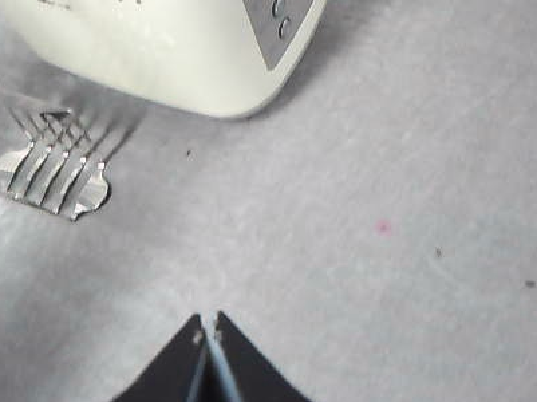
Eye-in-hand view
the toaster up/down offset (gripper frame) (m) = 0.060 up
the toaster along-axis offset from fingertips (m) = 0.251
lateral correction for the toaster = left
